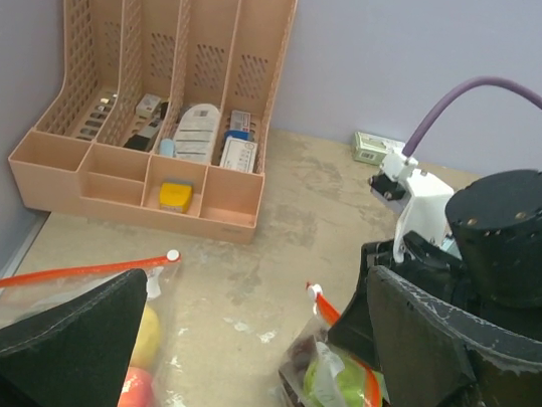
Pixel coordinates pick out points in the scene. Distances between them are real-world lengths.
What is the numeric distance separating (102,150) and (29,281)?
0.632 ft

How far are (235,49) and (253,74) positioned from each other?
56 mm

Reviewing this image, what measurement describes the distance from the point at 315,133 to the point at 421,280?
1.940 feet

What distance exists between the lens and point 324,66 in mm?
723

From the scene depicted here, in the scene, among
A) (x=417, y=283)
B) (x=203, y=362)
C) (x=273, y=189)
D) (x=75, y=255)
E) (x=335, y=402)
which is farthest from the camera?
(x=273, y=189)

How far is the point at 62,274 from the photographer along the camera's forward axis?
1.610ft

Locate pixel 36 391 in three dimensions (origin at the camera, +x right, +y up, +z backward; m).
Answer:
(-0.048, -0.038, -0.079)

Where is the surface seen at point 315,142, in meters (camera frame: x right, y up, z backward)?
(0.092, 0.126, -0.809)

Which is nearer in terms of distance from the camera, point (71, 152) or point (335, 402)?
point (335, 402)

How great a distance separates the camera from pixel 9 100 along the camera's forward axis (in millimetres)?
491

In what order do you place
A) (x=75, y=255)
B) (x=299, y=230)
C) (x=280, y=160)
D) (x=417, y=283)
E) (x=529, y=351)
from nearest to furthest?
(x=529, y=351) < (x=417, y=283) < (x=75, y=255) < (x=299, y=230) < (x=280, y=160)

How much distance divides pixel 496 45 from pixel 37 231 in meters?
0.799

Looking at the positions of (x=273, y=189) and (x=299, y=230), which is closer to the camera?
(x=299, y=230)

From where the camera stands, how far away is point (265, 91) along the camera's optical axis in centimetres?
75.7

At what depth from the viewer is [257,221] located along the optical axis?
0.630 m

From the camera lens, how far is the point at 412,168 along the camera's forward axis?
0.292 meters

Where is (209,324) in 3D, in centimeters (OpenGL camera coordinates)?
(-7.8, -15.3, -49.6)

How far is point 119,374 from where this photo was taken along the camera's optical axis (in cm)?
12.0

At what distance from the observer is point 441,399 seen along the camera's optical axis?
8.3 cm

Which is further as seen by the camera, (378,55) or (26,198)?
(378,55)

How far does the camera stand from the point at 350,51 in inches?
27.61

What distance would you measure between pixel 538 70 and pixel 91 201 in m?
0.794

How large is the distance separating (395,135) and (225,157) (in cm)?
37.8
